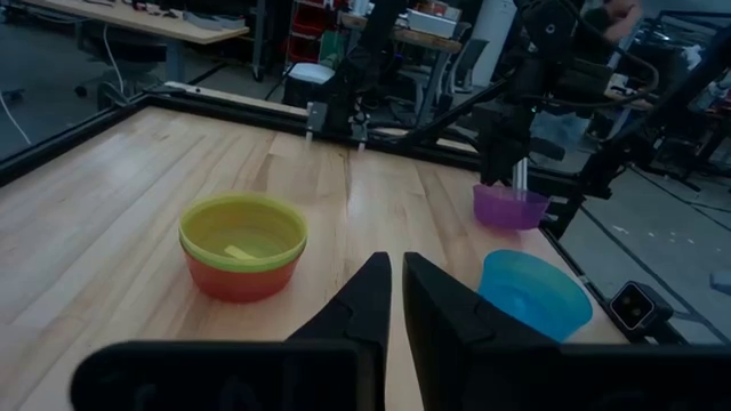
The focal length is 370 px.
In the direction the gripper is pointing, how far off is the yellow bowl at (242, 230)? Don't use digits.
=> Twenty-six centimetres
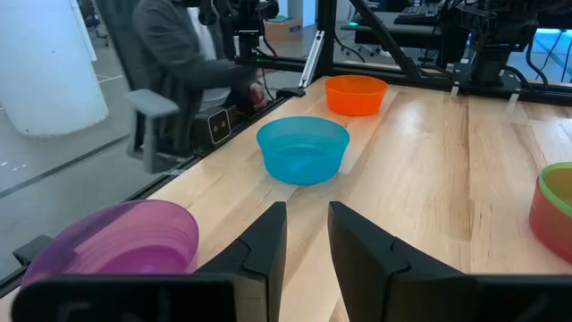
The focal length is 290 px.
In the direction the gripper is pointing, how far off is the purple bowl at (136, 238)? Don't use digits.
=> Thirteen centimetres
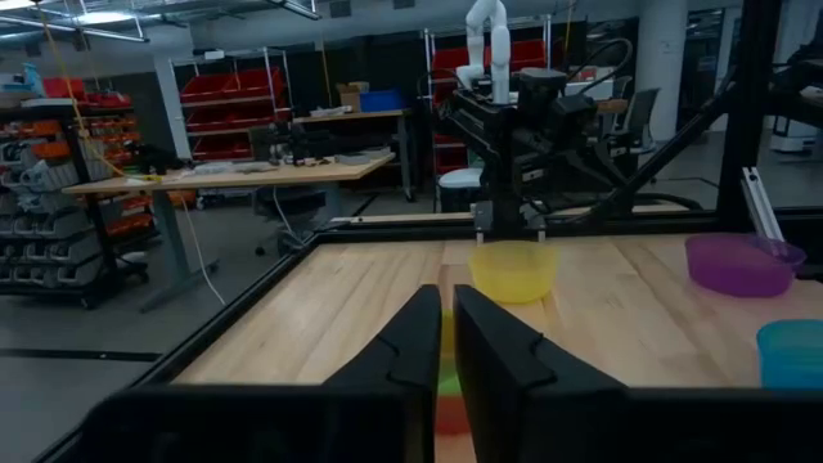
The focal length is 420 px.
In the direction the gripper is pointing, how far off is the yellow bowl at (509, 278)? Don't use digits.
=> Thirty-nine centimetres
